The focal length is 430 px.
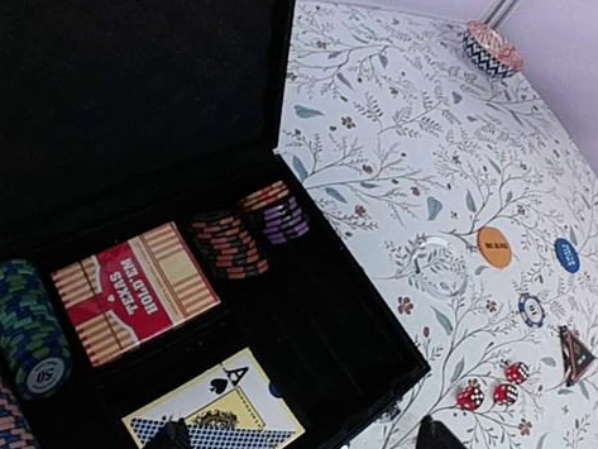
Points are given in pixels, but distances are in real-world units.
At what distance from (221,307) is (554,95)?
75.7 centimetres

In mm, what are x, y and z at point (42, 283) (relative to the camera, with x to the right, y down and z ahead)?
(-155, 36, 228)

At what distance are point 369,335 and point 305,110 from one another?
0.24 meters

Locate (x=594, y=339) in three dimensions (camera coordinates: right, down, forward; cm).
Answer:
(35.6, 13.9, 42.2)

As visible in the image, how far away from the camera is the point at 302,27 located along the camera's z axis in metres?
0.51

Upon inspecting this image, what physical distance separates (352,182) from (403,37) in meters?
0.33

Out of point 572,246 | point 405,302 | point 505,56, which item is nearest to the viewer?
point 405,302

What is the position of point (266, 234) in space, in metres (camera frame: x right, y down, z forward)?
(-0.023, 0.007, 0.301)

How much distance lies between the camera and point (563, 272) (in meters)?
0.46

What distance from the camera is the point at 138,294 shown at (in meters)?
0.25

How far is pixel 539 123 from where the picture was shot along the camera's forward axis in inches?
24.94

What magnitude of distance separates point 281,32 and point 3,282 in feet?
0.79

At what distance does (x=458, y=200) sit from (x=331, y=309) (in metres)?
0.23

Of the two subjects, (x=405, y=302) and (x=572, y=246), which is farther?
(x=572, y=246)

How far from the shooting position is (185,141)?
0.936ft

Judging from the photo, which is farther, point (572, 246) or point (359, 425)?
point (572, 246)

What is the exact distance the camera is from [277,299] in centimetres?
29.1

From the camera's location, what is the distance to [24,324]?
198 mm

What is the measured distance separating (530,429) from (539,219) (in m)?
0.27

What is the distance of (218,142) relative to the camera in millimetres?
306

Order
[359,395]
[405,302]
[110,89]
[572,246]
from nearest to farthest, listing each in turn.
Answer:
1. [110,89]
2. [359,395]
3. [405,302]
4. [572,246]

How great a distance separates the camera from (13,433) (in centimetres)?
17.0

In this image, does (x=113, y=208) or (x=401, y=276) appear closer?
(x=113, y=208)
